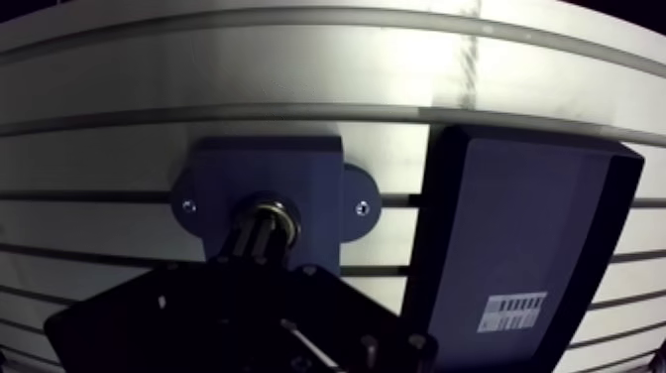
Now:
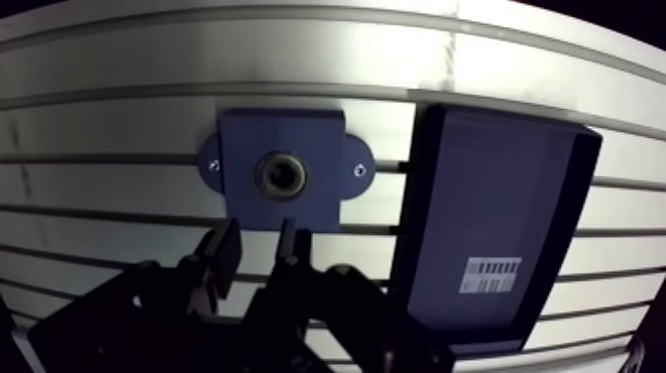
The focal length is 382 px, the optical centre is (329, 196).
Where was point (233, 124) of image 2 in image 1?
[209, 160]
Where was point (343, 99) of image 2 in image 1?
[341, 122]
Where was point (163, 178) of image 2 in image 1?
[136, 217]
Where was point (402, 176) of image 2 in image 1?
[414, 210]
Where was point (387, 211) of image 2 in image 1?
[395, 251]
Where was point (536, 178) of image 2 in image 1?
[567, 205]
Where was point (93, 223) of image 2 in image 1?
[69, 264]
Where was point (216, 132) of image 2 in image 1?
[190, 167]
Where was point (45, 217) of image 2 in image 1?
[20, 256]
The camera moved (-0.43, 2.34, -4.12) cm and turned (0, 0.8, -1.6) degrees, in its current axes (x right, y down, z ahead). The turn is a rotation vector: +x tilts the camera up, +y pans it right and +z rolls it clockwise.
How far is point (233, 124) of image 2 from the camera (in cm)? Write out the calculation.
Same point in image 1: (209, 160)
Lens distortion: small
Corrected for the turn = (209, 160) rotated by (0, -0.8, 1.6) degrees = (204, 156)
Parallax in y = 156 - 124 = 32 px
Pixels from centre = 156 - 196 = -40 px
Depth = (focal length × move down - pixels from centre × move ahead) / parallax = (382 × 2.34 - (-40) × (-4.12)) / 32 = (893.88 - 164.8) / 32 = 729.08 / 32 = 22.8 cm
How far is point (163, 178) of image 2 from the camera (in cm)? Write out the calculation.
Same point in image 1: (136, 217)
Lens distortion: too large to triangulate
Estimated depth ≈ 26.0 cm
